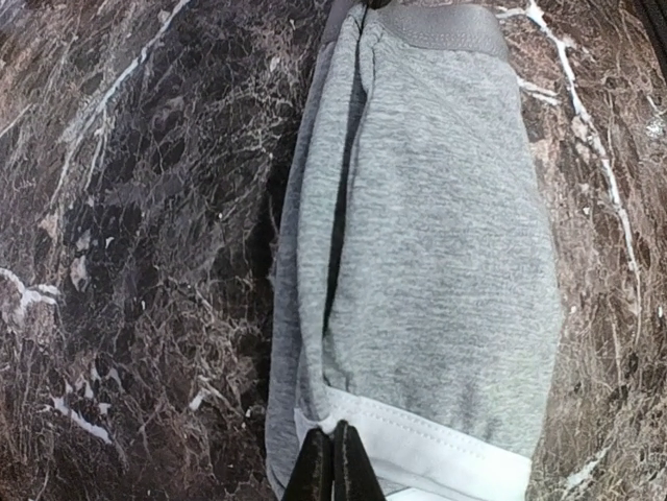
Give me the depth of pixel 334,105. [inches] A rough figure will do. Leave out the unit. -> 5
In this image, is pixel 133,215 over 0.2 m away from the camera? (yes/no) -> No
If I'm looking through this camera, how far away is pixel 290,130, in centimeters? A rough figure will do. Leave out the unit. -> 15
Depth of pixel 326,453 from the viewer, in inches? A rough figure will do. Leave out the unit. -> 3
